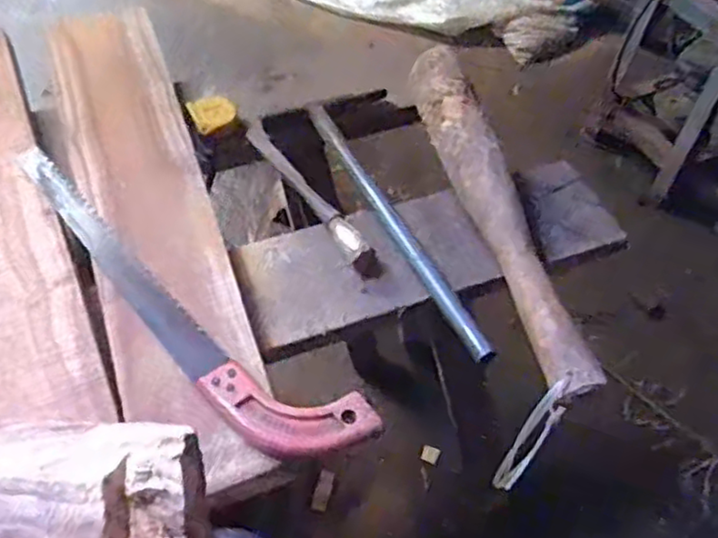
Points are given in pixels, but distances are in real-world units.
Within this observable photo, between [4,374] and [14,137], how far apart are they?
31.3 centimetres

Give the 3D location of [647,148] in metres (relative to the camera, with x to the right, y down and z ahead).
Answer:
(0.583, -0.243, 1.385)

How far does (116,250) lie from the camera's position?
67.1cm

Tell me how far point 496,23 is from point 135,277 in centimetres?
134.4

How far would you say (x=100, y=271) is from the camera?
0.658 metres

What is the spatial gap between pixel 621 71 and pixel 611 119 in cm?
10.2

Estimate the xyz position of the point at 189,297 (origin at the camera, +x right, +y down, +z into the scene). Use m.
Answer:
(-0.158, 0.027, 0.639)

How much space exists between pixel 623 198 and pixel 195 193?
1.020 metres

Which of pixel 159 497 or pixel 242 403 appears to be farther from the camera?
pixel 242 403

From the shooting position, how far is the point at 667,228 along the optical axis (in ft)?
4.412

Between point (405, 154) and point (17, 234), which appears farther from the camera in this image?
point (405, 154)

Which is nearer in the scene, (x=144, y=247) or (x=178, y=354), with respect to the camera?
(x=178, y=354)

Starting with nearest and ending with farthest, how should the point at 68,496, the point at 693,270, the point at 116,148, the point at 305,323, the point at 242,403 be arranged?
the point at 68,496 < the point at 242,403 < the point at 305,323 < the point at 116,148 < the point at 693,270

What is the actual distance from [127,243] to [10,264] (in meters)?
0.109

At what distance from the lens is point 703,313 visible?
4.079ft

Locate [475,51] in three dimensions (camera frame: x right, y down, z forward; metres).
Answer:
(0.289, -0.538, 1.694)

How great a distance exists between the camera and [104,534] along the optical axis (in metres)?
0.247

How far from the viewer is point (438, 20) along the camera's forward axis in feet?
5.704

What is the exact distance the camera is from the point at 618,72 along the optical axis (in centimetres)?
141.0

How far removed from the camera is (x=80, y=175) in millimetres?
730

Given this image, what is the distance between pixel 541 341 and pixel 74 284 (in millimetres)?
437

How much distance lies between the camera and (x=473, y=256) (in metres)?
0.712

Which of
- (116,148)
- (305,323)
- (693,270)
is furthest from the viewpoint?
(693,270)
